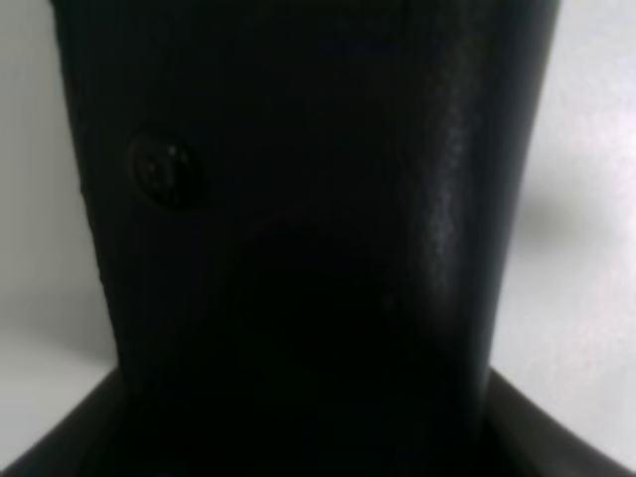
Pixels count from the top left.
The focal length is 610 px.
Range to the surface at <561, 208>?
11.7 cm

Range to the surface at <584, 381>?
13.6 cm

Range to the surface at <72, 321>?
13.0 cm

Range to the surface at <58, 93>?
10.8 cm

